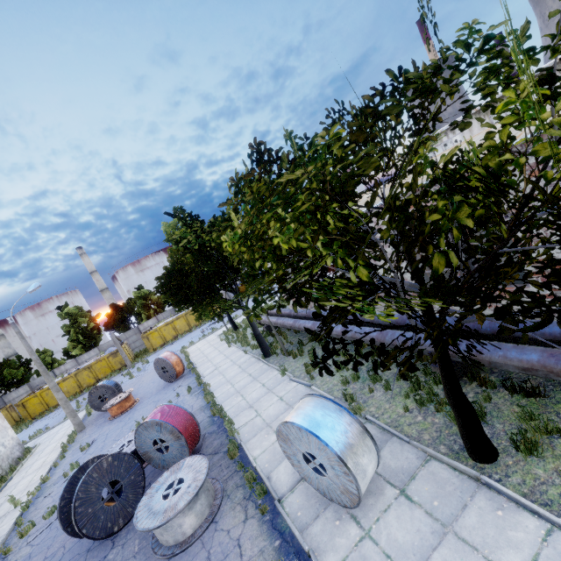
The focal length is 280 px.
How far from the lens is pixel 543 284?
10.4ft

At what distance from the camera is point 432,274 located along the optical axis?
3.33 m

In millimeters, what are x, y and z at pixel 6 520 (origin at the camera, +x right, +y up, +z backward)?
(-11986, -10490, -12273)

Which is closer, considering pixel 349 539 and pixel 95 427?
pixel 349 539

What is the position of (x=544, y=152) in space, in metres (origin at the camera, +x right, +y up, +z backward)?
(2.25, 1.10, -2.39)

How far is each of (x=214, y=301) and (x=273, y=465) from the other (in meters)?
6.98

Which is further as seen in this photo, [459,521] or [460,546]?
[459,521]

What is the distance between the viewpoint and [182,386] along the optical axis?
18062 millimetres

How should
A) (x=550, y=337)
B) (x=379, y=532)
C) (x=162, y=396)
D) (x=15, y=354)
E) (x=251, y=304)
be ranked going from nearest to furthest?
(x=379, y=532) → (x=550, y=337) → (x=162, y=396) → (x=251, y=304) → (x=15, y=354)

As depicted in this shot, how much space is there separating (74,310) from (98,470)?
137 ft

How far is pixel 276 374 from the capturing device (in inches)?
517

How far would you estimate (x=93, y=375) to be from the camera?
34.0 meters

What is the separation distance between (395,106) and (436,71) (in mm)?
528

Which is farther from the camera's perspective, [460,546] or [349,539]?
[349,539]

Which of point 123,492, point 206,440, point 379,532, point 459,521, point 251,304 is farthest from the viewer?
point 251,304

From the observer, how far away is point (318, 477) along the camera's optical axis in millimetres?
5977

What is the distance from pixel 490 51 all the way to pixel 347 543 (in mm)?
7473

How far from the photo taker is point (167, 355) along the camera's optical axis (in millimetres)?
19703

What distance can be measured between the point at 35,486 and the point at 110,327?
3335cm

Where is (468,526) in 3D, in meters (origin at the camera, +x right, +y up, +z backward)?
(3.05, -3.99, -4.55)

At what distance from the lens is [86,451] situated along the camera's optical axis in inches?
603

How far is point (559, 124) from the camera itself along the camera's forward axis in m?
2.39

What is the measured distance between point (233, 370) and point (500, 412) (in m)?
12.9
